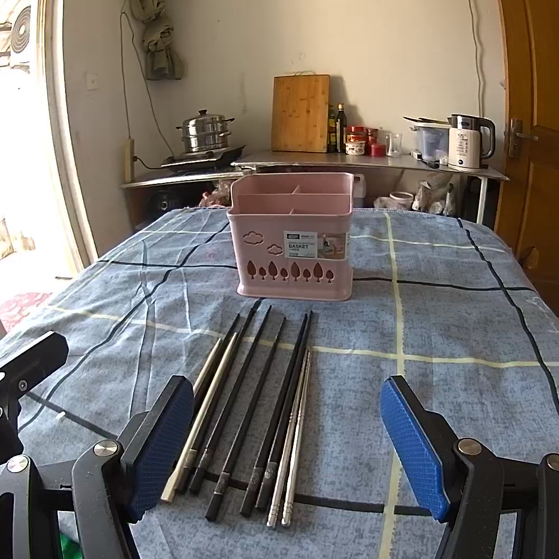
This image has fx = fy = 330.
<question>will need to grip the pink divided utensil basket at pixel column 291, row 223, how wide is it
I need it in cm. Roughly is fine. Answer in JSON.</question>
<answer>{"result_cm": 14}</answer>
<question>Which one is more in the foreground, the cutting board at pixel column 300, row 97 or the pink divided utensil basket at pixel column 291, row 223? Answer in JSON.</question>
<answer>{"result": "pink divided utensil basket"}</answer>
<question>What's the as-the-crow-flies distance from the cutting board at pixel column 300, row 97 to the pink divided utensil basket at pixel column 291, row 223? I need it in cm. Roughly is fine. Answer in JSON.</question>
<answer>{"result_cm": 150}</answer>
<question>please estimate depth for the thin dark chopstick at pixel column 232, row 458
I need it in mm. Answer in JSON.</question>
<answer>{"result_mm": 223}</answer>
